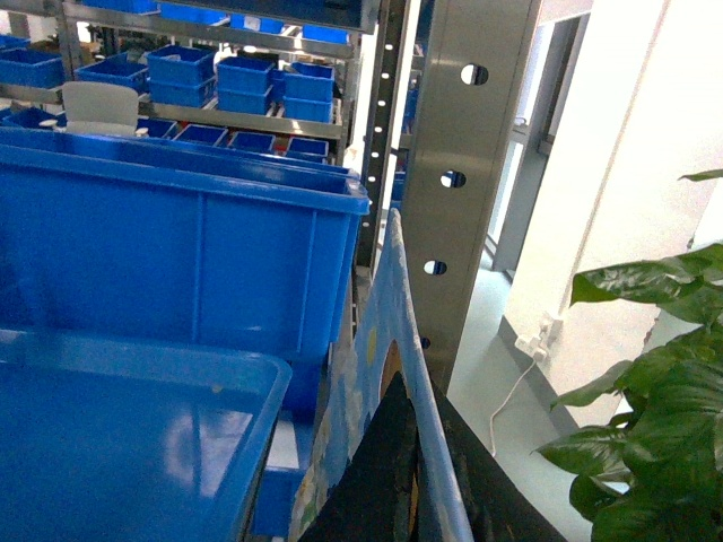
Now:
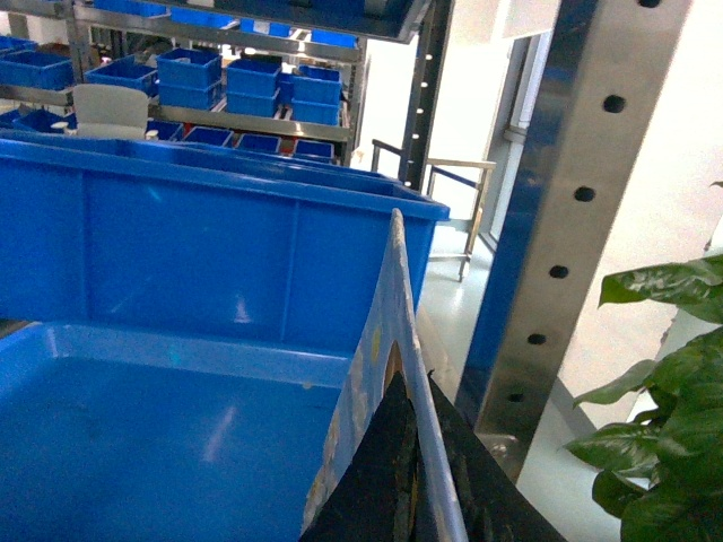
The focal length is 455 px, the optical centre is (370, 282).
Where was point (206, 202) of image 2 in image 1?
[100, 192]
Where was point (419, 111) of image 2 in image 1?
[381, 103]
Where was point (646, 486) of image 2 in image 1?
[623, 490]
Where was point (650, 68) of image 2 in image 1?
[511, 34]
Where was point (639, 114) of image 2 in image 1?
[503, 85]
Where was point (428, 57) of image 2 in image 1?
[388, 47]
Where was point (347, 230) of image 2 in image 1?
[252, 222]
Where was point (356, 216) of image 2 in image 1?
[261, 206]
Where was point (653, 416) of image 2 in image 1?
[629, 419]
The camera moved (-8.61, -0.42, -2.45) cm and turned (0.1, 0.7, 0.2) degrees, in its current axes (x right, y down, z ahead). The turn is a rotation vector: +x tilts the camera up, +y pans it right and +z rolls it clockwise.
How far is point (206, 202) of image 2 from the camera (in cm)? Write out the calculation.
Same point in image 1: (100, 192)
Lens distortion: small
Without the rotation = (100, 192) rotated by (-0.1, -0.7, -0.2) degrees = (92, 193)
Parallax in x = 92 - 206 = -114 px
Pixels from centre = 92 - 370 = -278 px
Depth = (focal length * move right - pixels from centre * move ahead) / parallax = (455 * (-8.61) - (-278) * (-2.45)) / (-114) = (-3917.55 - 681.1) / (-114) = -4598.65 / (-114) = 40.3 cm
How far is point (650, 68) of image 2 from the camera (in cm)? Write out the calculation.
Same point in image 1: (511, 34)
Lens distortion: small
Without the rotation = (511, 34) rotated by (-0.1, -0.7, -0.2) degrees = (504, 35)
Parallax in x = 504 - 650 = -146 px
Pixels from centre = 504 - 370 = 134 px
Depth = (focal length * move right - pixels from centre * move ahead) / parallax = (455 * (-8.61) - 134 * (-2.45)) / (-146) = (-3917.55 - (-328.3)) / (-146) = -3589.25 / (-146) = 24.6 cm
